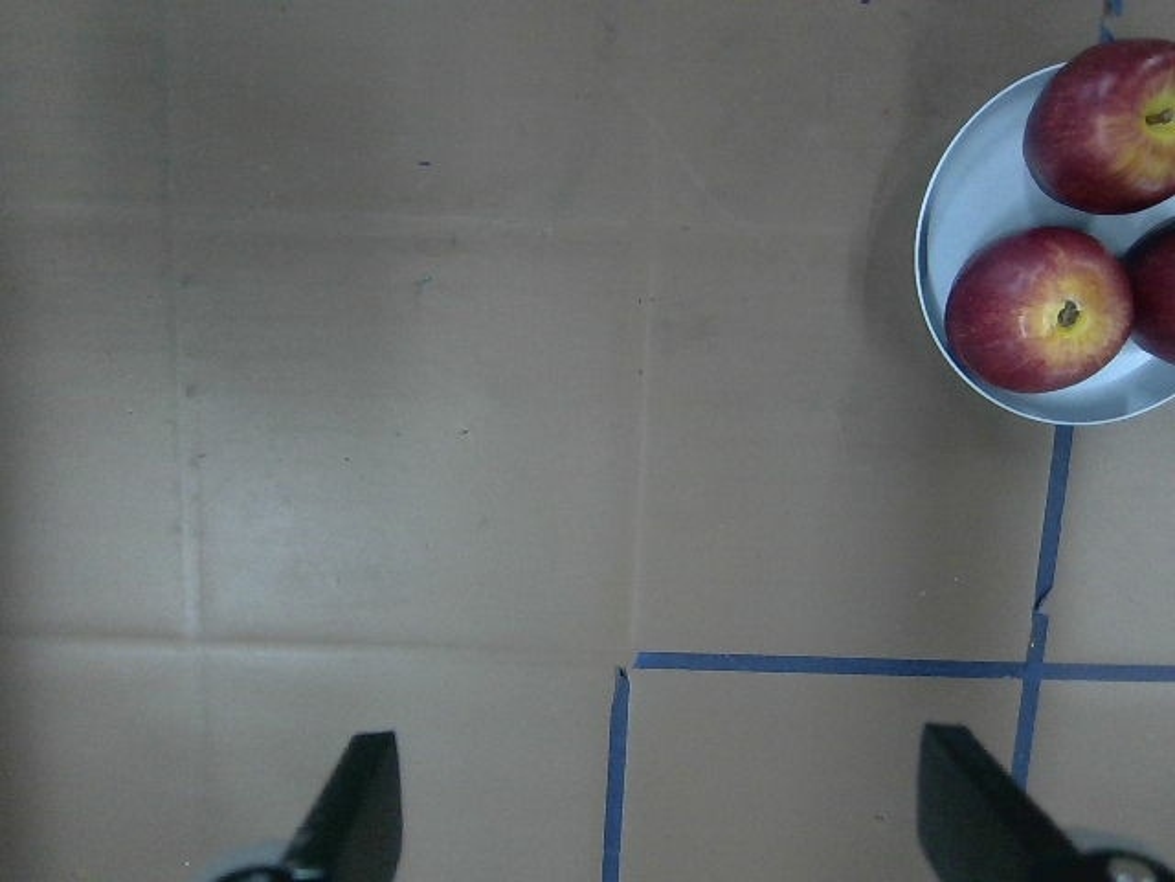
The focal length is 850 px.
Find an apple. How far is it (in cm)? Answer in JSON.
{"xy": [1041, 302], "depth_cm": 39.1}
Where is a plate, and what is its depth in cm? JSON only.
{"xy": [984, 197], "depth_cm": 44.4}
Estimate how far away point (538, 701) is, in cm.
49.1
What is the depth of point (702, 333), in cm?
45.9
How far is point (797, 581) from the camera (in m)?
0.482
